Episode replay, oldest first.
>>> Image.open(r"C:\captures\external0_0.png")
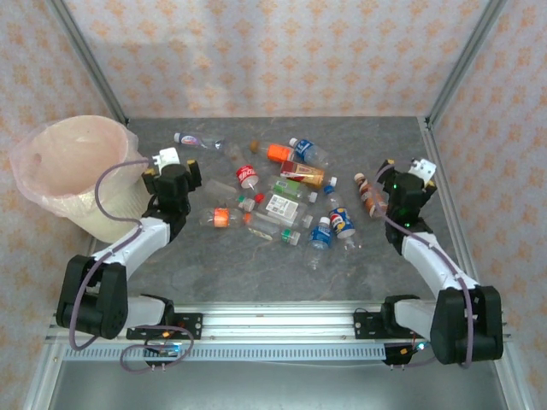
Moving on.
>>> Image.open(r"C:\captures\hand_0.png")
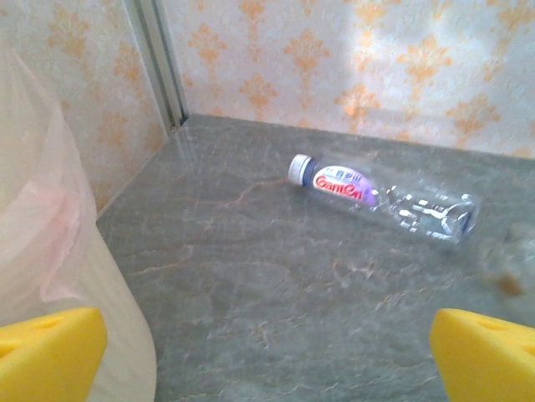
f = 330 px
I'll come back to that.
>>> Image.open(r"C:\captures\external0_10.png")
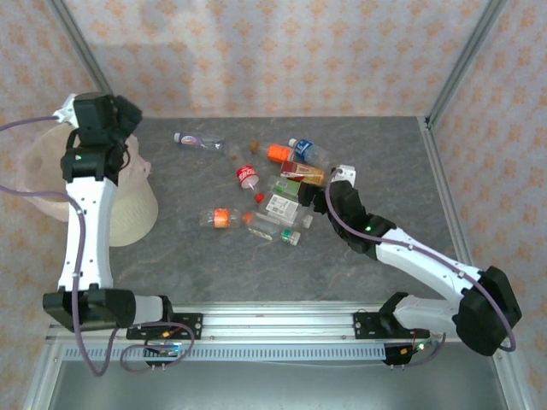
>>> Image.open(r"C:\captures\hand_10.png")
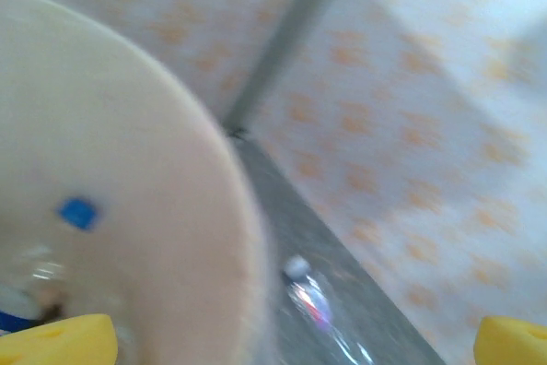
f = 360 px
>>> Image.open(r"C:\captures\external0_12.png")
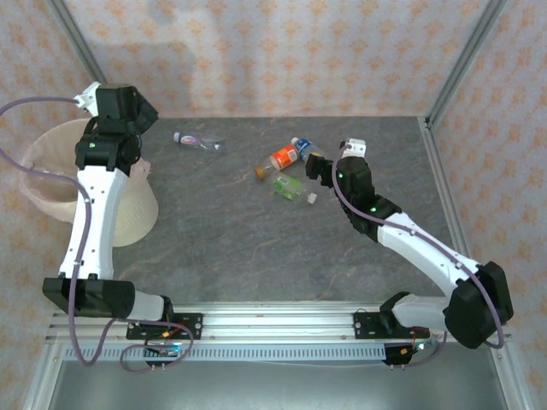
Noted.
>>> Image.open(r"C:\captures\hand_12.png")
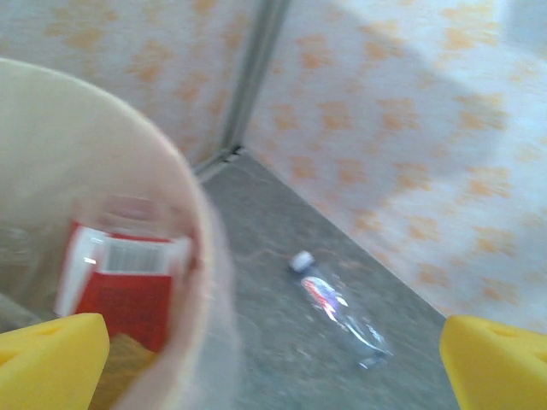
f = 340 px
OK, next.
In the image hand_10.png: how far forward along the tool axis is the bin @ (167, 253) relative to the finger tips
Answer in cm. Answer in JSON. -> {"value_cm": 14.6}
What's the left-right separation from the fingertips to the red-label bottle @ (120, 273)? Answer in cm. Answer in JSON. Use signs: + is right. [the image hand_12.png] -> {"right_cm": -7.5}
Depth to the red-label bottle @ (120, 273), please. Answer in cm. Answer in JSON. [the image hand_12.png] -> {"value_cm": 16.3}
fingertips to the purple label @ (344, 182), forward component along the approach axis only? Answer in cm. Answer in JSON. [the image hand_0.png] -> {"value_cm": 22.5}
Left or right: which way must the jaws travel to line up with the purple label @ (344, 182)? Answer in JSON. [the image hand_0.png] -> {"value": "right"}
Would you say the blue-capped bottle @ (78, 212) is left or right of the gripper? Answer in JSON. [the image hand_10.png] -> {"value": "left"}
